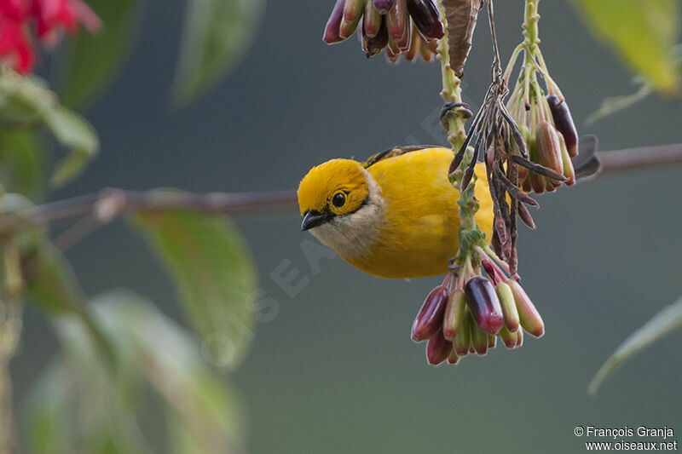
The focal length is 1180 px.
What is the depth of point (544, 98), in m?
0.421
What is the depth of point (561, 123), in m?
0.425
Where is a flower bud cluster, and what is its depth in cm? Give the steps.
Position in the image: (544, 128)
Edges: (527, 51), (554, 189)
Apparent span = √((554 − 527)² + (189 − 51)²) = 141 px
Actual span ≈ 5.0 cm
Depth = focal length × actual span / apparent span = 1180 × 5.0 / 141 = 41.8 cm
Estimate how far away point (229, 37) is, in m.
0.562
